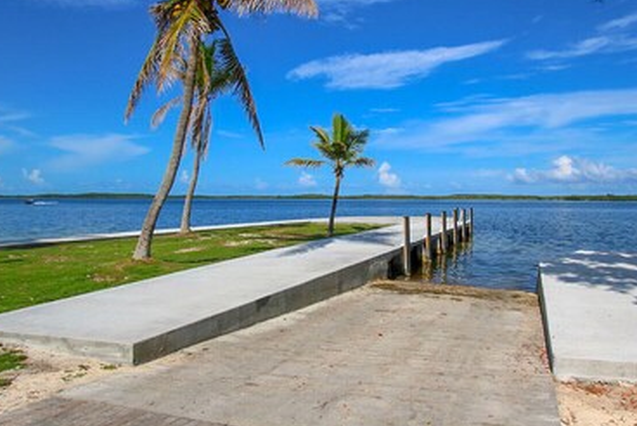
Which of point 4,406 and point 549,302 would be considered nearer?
point 4,406

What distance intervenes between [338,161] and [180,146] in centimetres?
1358

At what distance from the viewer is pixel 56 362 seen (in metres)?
5.91

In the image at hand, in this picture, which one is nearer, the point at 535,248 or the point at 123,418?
the point at 123,418

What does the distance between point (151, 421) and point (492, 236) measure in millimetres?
31417

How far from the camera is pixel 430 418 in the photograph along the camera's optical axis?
434 centimetres

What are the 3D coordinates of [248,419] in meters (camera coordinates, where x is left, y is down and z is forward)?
(0.56, 1.73, 4.37)

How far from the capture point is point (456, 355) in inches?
248

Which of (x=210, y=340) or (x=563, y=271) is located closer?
(x=210, y=340)

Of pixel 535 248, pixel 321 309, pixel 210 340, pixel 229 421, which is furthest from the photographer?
pixel 535 248

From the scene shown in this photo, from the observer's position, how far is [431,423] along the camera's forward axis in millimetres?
4235

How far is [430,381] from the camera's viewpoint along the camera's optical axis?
5.30 metres

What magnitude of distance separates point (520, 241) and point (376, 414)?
2653 centimetres

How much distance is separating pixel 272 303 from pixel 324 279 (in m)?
1.91

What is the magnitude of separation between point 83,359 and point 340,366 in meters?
2.90

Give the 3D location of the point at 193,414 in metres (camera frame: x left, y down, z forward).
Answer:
(1.05, 1.72, 4.49)

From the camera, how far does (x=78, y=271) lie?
1177 centimetres

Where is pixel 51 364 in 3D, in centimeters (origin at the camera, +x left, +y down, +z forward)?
(288, 165, 586)

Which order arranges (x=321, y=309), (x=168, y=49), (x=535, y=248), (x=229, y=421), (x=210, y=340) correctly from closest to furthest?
(x=229, y=421) → (x=210, y=340) → (x=321, y=309) → (x=168, y=49) → (x=535, y=248)

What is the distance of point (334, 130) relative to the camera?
2481 centimetres

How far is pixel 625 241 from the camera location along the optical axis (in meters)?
27.4

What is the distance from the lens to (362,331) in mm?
7560

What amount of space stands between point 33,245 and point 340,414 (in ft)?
57.3
